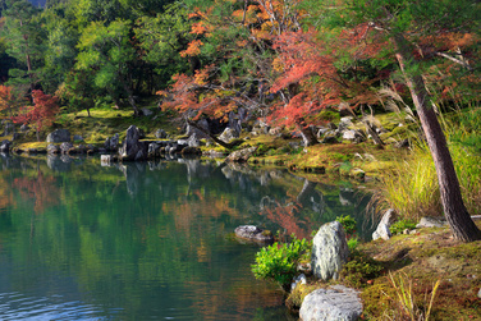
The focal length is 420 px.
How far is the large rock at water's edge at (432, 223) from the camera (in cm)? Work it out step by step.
Endpoints: (416, 224), (446, 223)
True span ≈ 37.6 cm
Apparent span = sqrt((446 - 416)^2 + (224 - 223)^2) = 30 px
Distance = focal length * true span / apparent span = 420 * 37.6 / 30 = 526.4 cm
